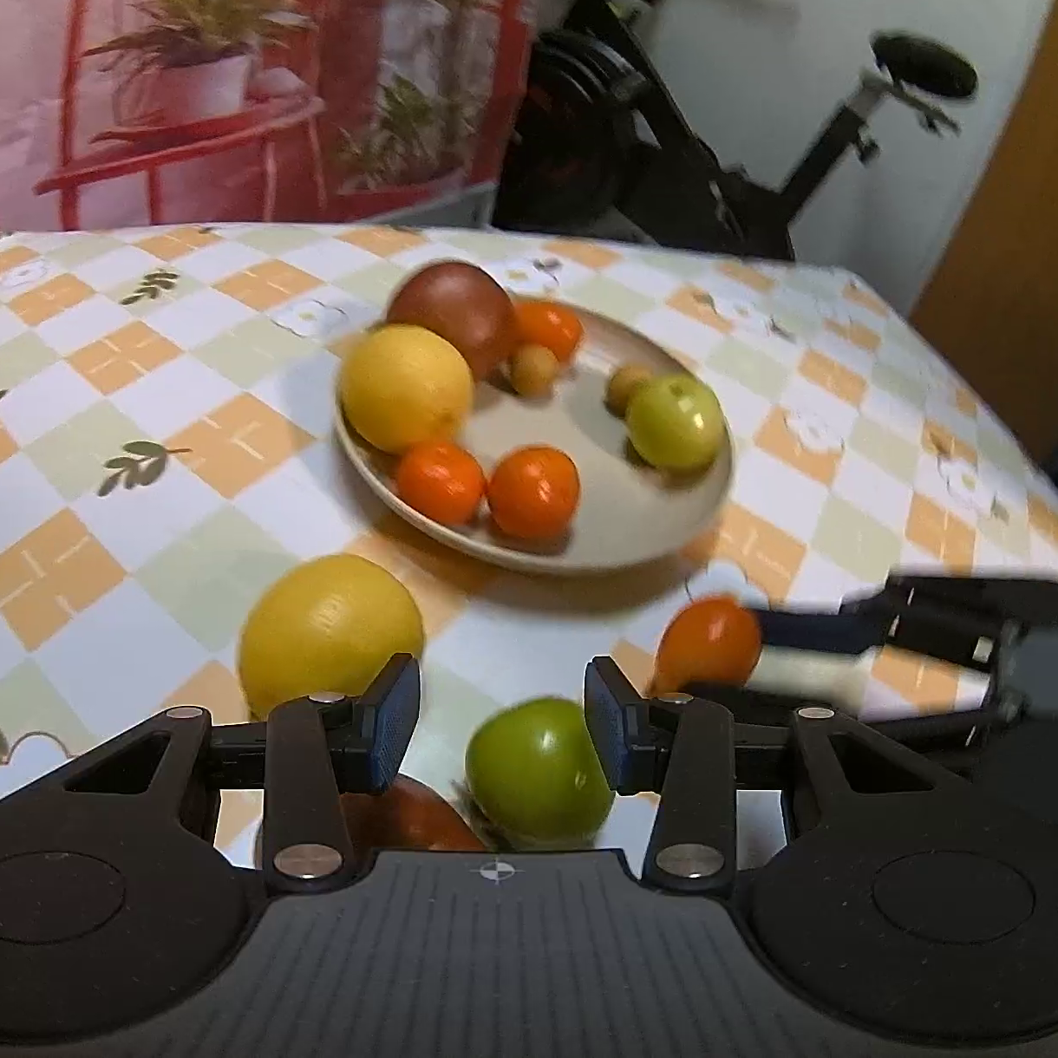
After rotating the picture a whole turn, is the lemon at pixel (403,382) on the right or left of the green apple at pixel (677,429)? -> Left.
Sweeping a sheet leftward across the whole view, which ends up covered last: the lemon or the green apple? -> The lemon.
